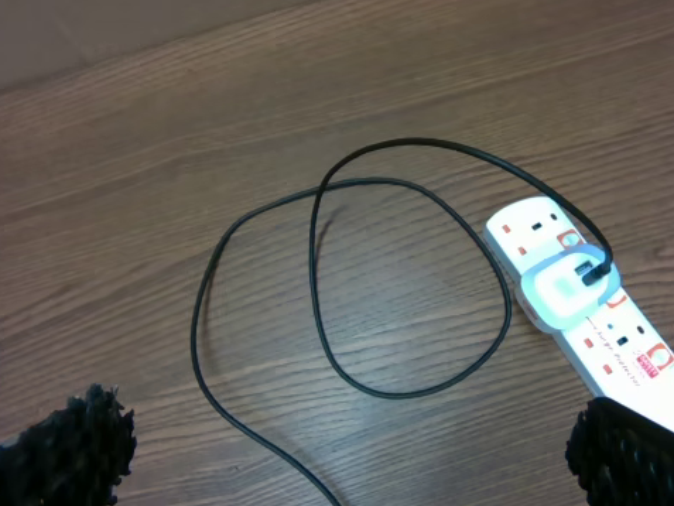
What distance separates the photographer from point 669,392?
31.6 centimetres

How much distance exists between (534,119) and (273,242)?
0.276 m

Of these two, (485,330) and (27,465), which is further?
(485,330)

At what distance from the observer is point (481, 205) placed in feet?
1.343

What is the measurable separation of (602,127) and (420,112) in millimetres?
173

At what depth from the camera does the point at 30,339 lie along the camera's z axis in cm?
42.9

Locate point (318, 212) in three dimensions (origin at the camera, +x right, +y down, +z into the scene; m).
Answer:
(-0.016, -0.038, 0.430)

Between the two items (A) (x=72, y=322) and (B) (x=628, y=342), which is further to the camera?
(A) (x=72, y=322)

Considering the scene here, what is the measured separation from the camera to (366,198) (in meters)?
0.427

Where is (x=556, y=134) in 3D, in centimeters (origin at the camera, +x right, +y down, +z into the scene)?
(20.8, -11.2, 42.1)

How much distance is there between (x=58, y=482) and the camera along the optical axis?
0.078 meters

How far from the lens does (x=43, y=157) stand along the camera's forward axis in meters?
0.494

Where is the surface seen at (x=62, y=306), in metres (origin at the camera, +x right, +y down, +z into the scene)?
(-0.252, 0.049, 0.435)

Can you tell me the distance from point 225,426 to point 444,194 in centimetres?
27.6

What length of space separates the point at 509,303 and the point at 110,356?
348 mm

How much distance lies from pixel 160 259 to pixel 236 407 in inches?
6.15

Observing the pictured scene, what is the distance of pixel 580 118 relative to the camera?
42.4cm

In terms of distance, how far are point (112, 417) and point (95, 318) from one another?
37.7 centimetres

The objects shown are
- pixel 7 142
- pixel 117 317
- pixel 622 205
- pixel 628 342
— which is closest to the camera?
pixel 628 342

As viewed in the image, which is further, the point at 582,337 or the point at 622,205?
the point at 622,205

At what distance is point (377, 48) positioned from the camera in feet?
1.578

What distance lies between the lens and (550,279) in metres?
0.323

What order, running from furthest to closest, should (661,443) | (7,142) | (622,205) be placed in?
1. (7,142)
2. (622,205)
3. (661,443)
